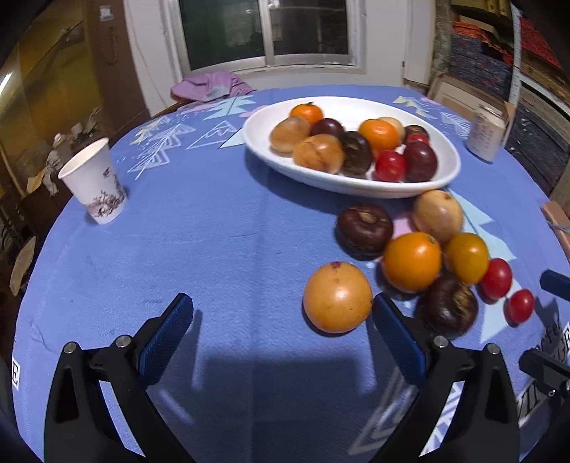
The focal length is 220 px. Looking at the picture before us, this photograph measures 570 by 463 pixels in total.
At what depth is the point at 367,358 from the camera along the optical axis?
10.3 centimetres

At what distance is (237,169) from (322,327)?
0.619 feet

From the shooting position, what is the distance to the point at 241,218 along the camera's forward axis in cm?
18.1

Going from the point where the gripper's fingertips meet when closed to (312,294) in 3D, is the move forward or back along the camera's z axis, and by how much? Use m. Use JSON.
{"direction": "back", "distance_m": 0.023}

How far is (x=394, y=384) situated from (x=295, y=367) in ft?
0.192

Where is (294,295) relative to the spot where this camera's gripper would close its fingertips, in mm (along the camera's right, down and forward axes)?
(8, 3, 3)

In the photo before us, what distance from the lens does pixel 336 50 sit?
1015mm

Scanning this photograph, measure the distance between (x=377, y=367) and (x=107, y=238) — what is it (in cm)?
26.6

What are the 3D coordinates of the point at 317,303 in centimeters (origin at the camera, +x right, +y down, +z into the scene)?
(1.8, 3.4, 10.4)

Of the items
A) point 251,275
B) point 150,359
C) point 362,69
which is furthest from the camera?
point 362,69

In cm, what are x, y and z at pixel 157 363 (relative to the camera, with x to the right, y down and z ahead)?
(-4.9, 5.1, 6.6)

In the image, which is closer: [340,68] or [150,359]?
[150,359]

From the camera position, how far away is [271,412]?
0.288 feet

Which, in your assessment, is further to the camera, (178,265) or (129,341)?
(178,265)

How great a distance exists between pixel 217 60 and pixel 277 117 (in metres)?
1.275

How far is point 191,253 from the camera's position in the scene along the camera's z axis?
0.528 feet

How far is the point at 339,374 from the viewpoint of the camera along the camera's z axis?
99mm

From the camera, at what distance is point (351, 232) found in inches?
5.50

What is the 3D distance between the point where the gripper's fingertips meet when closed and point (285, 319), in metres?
0.017

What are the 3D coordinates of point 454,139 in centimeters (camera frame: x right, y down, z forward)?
(31.8, -17.7, 28.2)

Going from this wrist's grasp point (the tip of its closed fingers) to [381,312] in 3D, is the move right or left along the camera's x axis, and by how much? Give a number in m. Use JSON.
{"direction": "right", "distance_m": 0.050}

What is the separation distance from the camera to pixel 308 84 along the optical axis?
3.634 feet

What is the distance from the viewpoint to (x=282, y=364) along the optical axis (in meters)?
0.106

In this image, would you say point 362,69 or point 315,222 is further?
point 362,69

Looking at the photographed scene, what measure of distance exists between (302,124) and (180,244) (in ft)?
0.534

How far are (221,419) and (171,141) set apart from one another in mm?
390

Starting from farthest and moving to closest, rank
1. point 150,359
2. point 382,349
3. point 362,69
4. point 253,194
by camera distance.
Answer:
1. point 362,69
2. point 253,194
3. point 382,349
4. point 150,359
